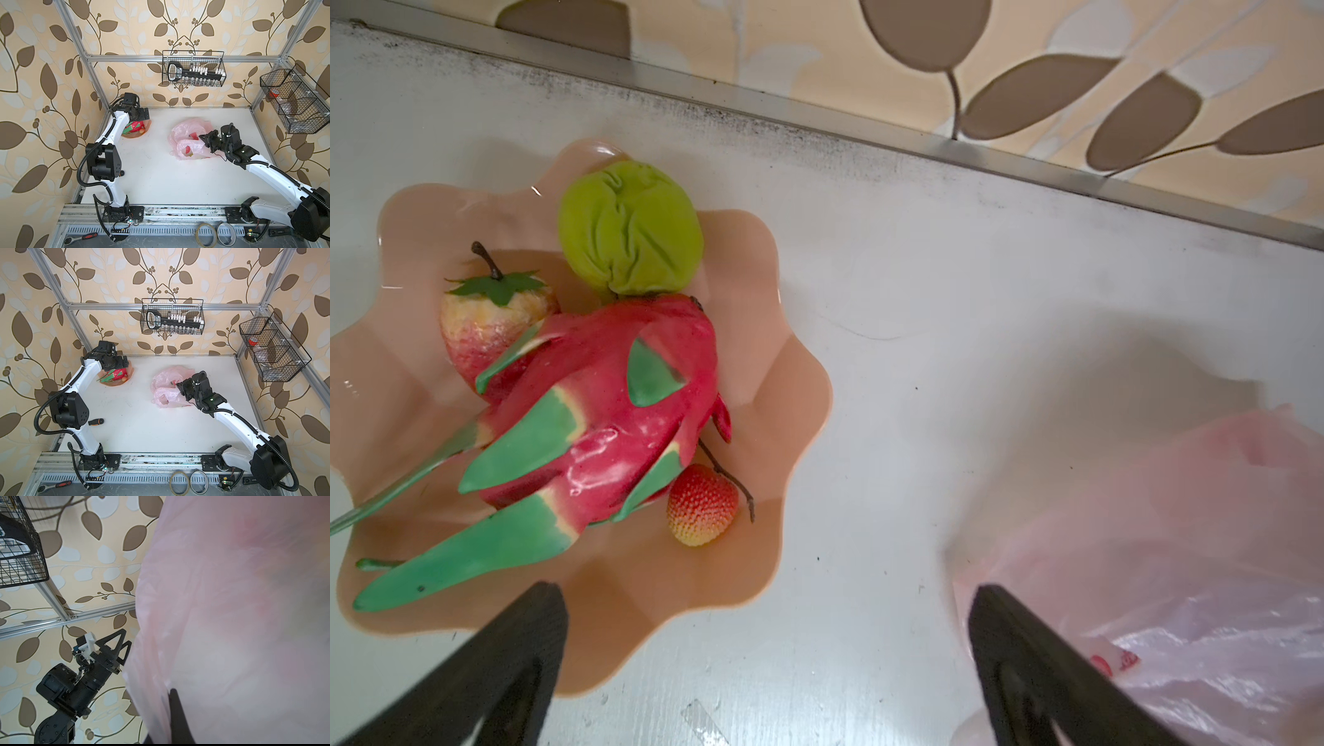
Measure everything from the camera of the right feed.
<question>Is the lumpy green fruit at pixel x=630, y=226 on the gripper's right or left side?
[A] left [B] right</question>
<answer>A</answer>
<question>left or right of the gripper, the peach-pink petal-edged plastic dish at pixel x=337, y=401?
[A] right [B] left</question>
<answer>B</answer>
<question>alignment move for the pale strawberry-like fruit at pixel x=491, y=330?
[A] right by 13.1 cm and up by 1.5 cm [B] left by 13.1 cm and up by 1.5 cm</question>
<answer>B</answer>
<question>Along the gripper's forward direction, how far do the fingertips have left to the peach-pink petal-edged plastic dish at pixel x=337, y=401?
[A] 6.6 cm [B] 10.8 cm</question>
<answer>B</answer>
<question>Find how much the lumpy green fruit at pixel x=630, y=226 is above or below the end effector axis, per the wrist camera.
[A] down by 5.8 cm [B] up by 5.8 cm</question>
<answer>B</answer>
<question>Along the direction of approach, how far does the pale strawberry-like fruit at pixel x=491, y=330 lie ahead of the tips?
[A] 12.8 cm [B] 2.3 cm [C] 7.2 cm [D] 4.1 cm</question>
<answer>A</answer>
